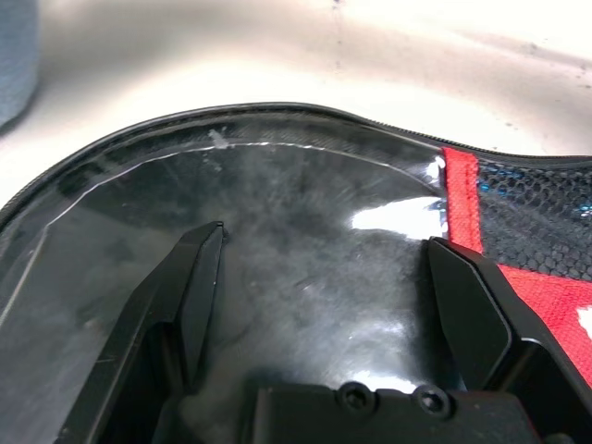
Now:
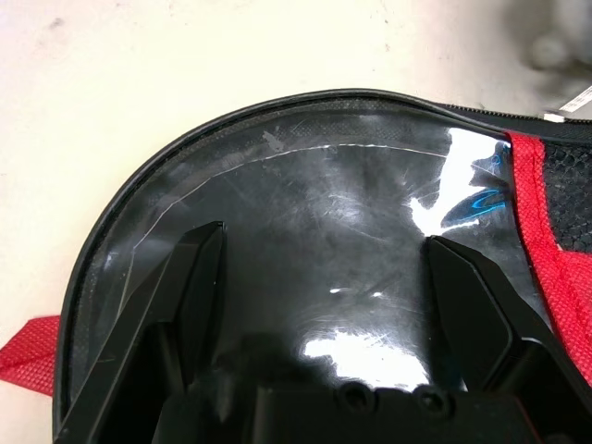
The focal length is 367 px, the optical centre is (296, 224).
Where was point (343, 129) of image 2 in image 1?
[287, 133]
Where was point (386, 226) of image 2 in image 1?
[319, 227]
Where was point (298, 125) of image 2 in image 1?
[244, 127]
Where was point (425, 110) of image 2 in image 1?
[366, 124]
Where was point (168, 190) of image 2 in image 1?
[102, 170]
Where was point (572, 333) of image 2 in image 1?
hidden
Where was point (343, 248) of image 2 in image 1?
[274, 244]
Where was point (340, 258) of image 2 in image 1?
[270, 254]
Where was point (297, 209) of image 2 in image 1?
[232, 202]
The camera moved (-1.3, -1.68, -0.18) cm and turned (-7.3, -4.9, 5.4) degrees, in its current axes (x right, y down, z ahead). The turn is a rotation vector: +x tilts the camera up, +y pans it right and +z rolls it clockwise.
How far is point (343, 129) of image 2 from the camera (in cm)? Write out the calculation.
In image 1: (287, 133)
Lens distortion: small
With the camera's turn undone = (287, 133) rotated by (7.3, 4.9, -5.4) degrees = (308, 81)
Shift in y = 81 - 129 = -48 px
Pixels from centre = 81 - 224 = -143 px
Depth = (focal length · move down - pixels from centre · move ahead) / shift = (367 · (-1.68) - (-143) · (-0.18)) / (-48) = (-616.56 - 25.74) / (-48) = -642.3 / (-48) = 13.4 cm
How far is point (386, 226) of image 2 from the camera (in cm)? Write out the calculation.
In image 1: (319, 227)
Lens distortion: small
With the camera's turn undone = (319, 227) rotated by (7.3, 4.9, -5.4) degrees = (349, 176)
Shift in y = 176 - 226 = -50 px
Pixels from centre = 176 - 224 = -48 px
Depth = (focal length · move down - pixels from centre · move ahead) / shift = (367 · (-1.68) - (-48) · (-0.18)) / (-50) = (-616.56 - 8.64) / (-50) = -625.2 / (-50) = 12.5 cm
